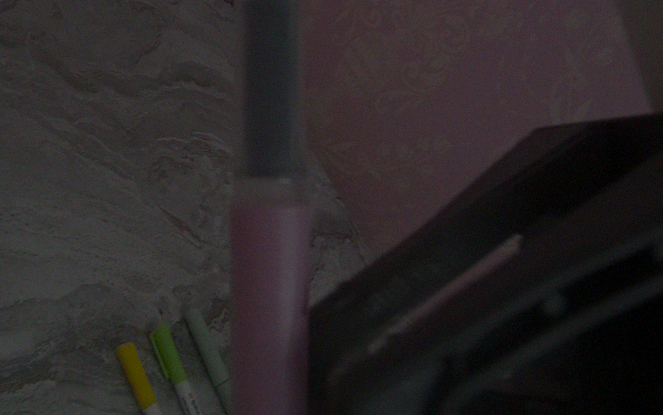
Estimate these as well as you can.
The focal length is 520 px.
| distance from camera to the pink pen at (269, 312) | 7.3 centimeters |
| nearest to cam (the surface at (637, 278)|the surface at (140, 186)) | The surface at (637, 278) |
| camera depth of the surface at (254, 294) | 7.3 centimeters |
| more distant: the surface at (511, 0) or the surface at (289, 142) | The surface at (511, 0) |
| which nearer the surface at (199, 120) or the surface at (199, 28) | The surface at (199, 120) |
